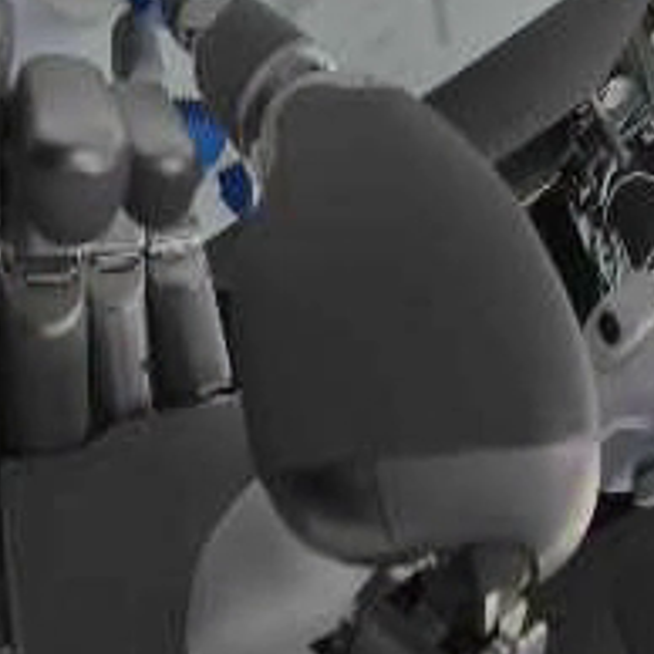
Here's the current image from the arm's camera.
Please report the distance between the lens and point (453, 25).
21.9 cm
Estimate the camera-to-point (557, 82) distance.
44.2 cm
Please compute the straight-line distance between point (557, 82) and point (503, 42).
20.8 cm
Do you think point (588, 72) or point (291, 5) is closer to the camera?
point (291, 5)
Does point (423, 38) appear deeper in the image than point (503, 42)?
no
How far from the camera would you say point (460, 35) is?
23.2 cm
